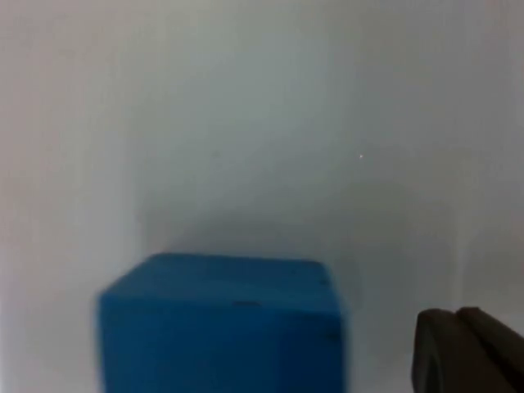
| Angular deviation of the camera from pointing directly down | 4 deg |
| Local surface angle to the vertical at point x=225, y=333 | 87 deg |
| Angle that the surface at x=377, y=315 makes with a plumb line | 90 deg |
